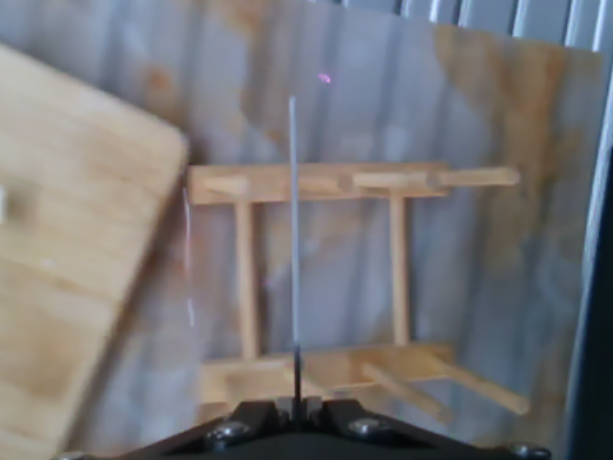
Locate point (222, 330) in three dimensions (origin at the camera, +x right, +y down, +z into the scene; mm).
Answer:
(-49, 59, 422)

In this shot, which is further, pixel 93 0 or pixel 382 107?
pixel 382 107

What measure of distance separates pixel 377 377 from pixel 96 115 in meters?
0.224

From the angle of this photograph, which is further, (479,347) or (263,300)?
(479,347)

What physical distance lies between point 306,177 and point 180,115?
0.263 feet

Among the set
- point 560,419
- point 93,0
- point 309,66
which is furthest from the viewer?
point 560,419

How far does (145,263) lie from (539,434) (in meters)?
0.289

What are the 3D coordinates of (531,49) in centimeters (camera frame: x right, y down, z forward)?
(14.8, -11.8, 46.3)

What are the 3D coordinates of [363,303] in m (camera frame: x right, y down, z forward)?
(0.036, 0.046, 0.446)

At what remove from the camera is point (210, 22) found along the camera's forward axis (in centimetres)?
40.3

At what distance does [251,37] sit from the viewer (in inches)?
16.15

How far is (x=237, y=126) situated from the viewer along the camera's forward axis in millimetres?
413

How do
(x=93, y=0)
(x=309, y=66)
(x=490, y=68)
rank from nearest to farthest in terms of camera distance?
1. (x=93, y=0)
2. (x=309, y=66)
3. (x=490, y=68)

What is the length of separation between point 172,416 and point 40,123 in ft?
0.592

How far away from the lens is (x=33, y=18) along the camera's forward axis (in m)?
0.376

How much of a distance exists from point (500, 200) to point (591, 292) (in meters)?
0.096

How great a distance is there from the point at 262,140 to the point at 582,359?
0.270 meters

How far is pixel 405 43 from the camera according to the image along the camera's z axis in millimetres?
438

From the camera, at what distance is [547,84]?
0.469 metres

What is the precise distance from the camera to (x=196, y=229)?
0.412 m

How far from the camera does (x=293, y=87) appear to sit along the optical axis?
16.56 inches

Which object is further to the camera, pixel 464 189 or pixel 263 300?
pixel 464 189

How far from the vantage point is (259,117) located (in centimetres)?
41.6
